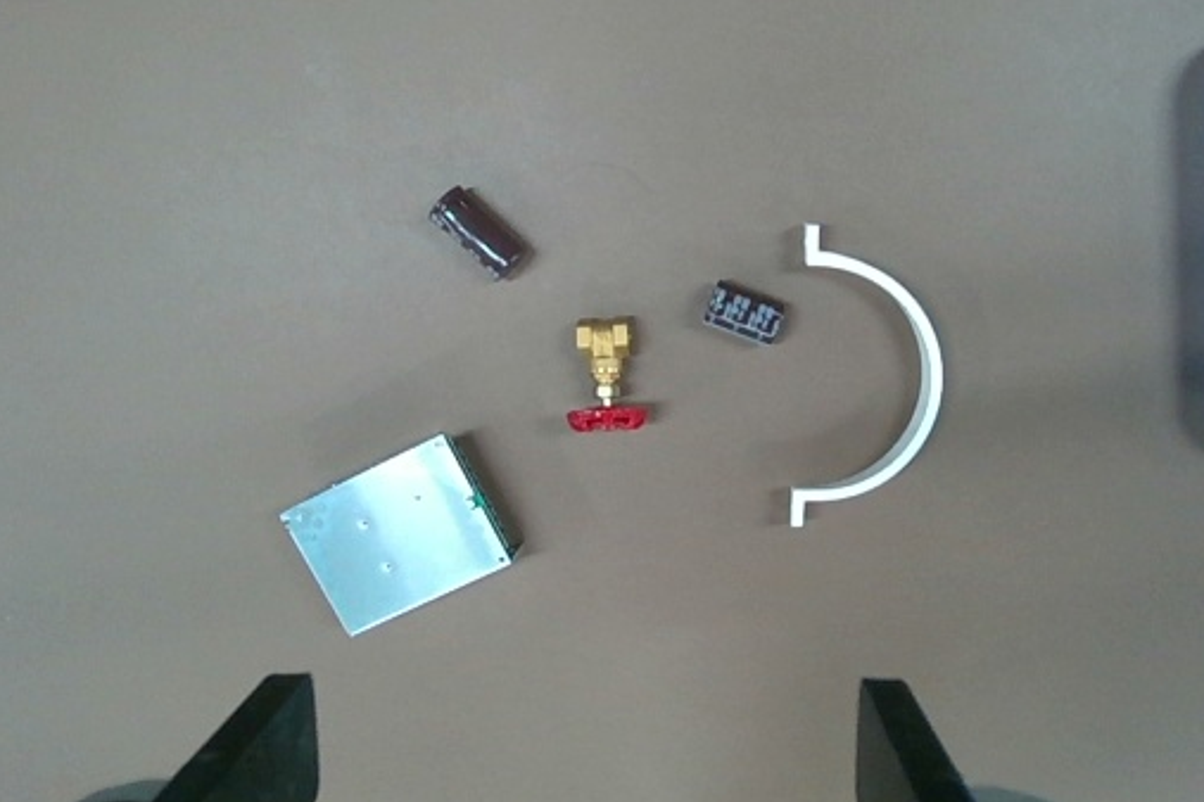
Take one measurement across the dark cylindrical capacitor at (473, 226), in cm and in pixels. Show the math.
Actual size ≈ 6.6 cm
Edge pixels: (442, 195), (516, 269)
Apparent size = √((516 − 442)² + (269 − 195)²) = 105 px
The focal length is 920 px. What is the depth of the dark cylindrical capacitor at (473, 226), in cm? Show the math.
Distance = focal length × actual size / apparent size = 920 × 6.6 / 105 = 57.8 cm
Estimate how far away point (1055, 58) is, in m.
0.572
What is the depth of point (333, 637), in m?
0.674
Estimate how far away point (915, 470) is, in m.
0.623
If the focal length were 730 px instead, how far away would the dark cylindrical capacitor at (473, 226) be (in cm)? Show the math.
Distance = focal length × actual size / apparent size = 730 × 6.6 / 105 = 45.9 cm
